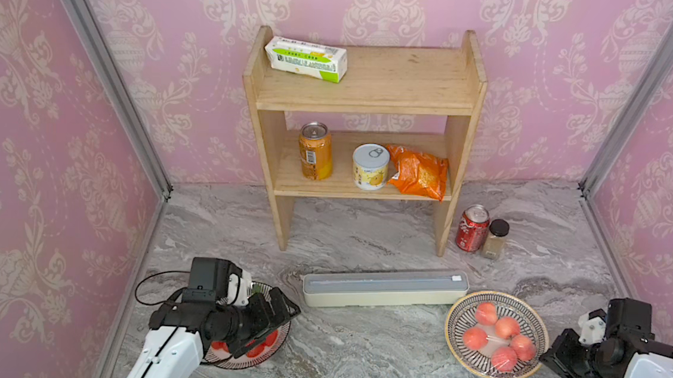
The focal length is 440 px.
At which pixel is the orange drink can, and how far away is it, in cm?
(315, 143), 86.6 cm
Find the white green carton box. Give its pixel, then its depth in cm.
(327, 62), 77.3 cm
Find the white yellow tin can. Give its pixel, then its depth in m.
(370, 161), 0.902 m
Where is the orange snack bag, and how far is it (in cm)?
(417, 173), 89.1 cm
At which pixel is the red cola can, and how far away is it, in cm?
(472, 231), 102.6 cm
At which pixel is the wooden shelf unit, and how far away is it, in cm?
(368, 123), 110.5 cm
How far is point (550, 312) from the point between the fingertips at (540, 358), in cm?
15.2
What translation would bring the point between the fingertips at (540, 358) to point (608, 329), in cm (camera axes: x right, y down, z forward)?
4.7, -9.0, -15.0
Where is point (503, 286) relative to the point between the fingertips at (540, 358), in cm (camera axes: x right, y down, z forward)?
-2.0, -11.9, 16.0
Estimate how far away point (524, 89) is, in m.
1.03
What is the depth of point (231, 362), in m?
0.89
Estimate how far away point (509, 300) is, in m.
0.97
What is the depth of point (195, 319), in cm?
58.2
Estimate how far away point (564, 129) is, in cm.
112.4
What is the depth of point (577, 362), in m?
0.75
